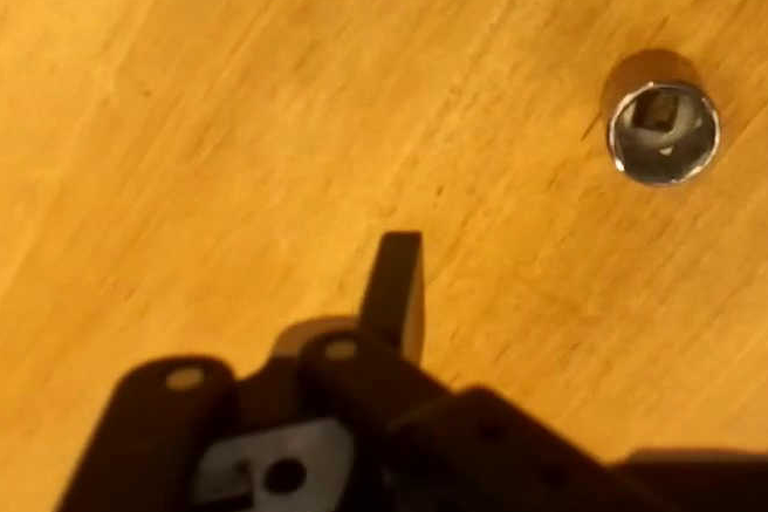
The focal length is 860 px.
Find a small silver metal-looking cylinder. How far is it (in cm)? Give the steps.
Pixel: (662, 118)
Edge pixels: (651, 51), (671, 184)
Apparent size = √((671 − 651)² + (184 − 51)²) = 134 px
Actual size ≈ 3.6 cm
Distance = focal length × actual size / apparent size = 860 × 3.6 / 134 = 23.1 cm
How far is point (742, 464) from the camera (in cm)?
9.5
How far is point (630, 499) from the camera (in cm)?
7.8
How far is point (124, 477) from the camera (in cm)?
8.9
